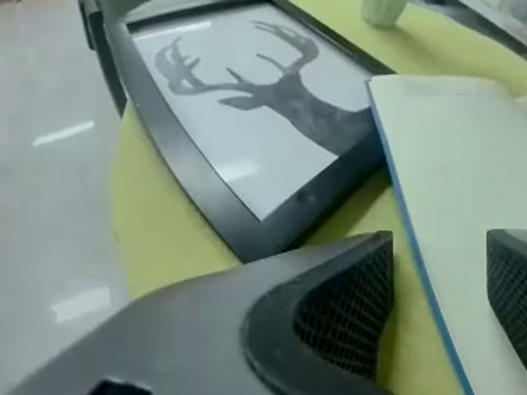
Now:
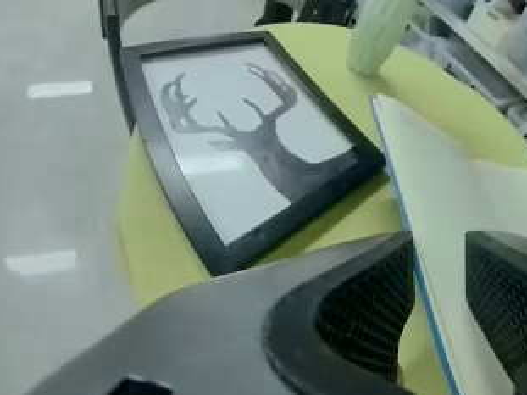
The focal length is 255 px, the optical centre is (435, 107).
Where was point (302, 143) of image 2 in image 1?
[336, 92]
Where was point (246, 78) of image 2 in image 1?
[254, 35]
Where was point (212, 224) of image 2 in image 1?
[239, 195]
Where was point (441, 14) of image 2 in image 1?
out of view
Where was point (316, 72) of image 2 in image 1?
[331, 26]
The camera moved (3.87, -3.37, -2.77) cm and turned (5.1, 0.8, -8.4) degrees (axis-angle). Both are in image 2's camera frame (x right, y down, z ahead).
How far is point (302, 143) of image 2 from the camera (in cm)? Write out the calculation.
In image 1: (336, 92)
Lens distortion: too large to triangulate
Depth by eye ≈ 18.8 cm
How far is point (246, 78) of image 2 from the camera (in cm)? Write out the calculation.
In image 1: (254, 35)
Lens distortion: too large to triangulate
Depth by eye ≈ 19.8 cm
